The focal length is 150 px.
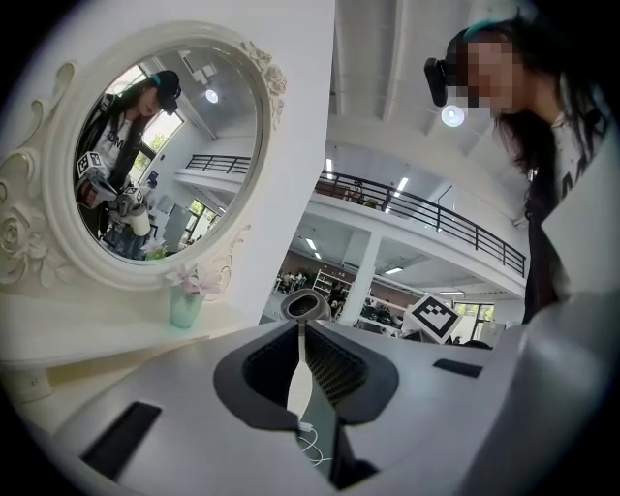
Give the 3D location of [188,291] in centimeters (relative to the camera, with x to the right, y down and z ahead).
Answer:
(-24.5, 8.9, 24.1)

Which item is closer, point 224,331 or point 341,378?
point 341,378

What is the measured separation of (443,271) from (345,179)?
347.6 cm

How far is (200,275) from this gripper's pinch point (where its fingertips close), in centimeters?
27.6

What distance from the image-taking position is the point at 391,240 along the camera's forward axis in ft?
8.88

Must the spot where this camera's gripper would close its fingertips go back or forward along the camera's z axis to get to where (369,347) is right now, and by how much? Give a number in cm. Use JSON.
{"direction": "back", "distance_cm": 4.7}

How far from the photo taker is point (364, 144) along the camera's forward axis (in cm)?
344.5

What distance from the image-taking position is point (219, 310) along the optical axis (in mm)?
423

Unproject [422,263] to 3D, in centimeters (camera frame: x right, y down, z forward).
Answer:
(282.3, 39.0, 306.5)

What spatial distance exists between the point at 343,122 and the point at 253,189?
4.70 meters

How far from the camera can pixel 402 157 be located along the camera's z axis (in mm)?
3325

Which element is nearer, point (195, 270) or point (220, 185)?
point (195, 270)

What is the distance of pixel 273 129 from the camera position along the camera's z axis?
40.2 cm

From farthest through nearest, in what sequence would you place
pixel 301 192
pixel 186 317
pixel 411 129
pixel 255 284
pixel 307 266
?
pixel 307 266 → pixel 411 129 → pixel 301 192 → pixel 255 284 → pixel 186 317

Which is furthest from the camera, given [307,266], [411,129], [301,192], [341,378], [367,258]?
[307,266]

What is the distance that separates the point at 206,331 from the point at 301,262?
5628 mm

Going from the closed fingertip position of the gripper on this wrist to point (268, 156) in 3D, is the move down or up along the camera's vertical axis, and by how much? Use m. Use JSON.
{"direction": "up", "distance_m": 0.366}

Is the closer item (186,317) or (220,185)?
(186,317)

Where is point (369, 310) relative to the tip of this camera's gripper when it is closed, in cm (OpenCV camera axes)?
(115.0, 115.3, 242.5)

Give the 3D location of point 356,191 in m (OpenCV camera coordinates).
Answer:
(1.140, -1.326, 3.231)

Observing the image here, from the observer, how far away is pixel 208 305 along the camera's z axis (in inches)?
16.20

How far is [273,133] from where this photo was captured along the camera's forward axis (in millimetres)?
410

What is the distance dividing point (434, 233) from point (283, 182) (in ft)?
10.85

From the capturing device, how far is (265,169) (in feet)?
1.51

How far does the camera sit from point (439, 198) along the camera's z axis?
143.01 inches

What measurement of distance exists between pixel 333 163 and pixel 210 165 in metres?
4.05

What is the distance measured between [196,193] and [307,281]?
5.18 meters
